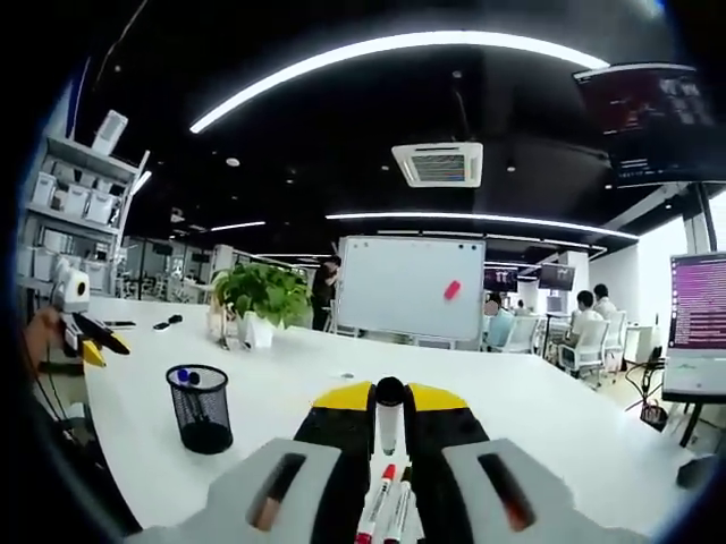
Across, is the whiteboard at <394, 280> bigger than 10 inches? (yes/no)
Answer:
yes
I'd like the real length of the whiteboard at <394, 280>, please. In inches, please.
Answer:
36.1
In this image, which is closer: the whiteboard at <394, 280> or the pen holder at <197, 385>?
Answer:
pen holder
